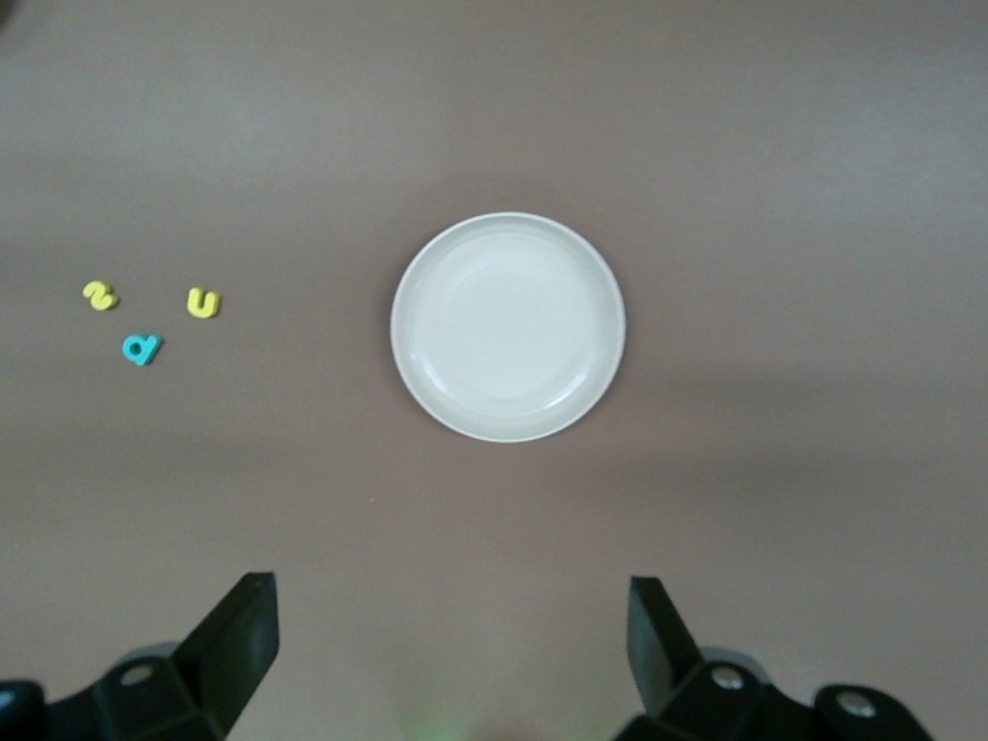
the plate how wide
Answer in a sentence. The plate is approximately 199mm in width.
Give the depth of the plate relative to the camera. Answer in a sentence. The plate sits 525mm from the camera.
